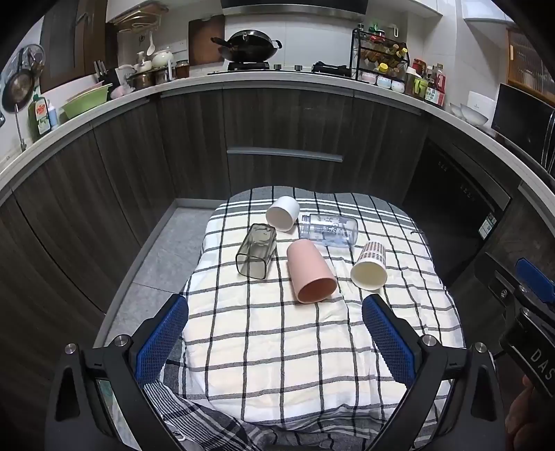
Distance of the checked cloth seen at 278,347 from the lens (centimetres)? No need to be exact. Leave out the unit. 31
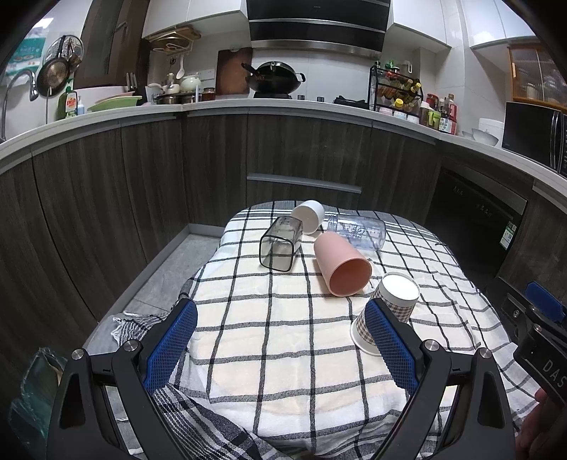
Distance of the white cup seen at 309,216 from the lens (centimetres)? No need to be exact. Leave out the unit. 47
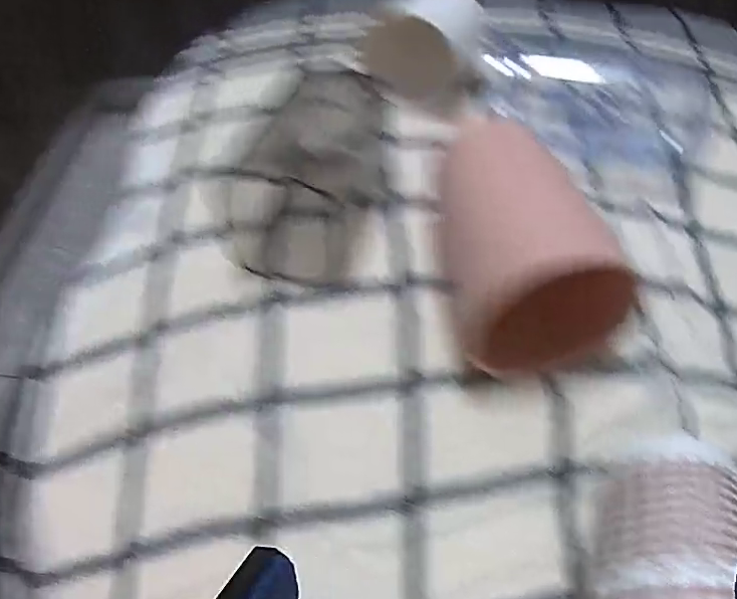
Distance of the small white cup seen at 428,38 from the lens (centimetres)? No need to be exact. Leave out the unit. 33
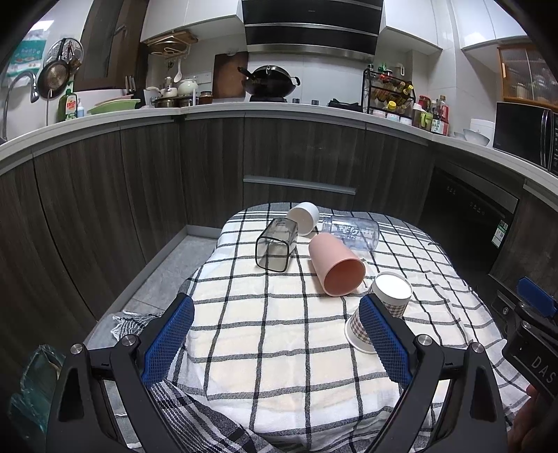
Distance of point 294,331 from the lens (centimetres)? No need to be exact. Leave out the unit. 27
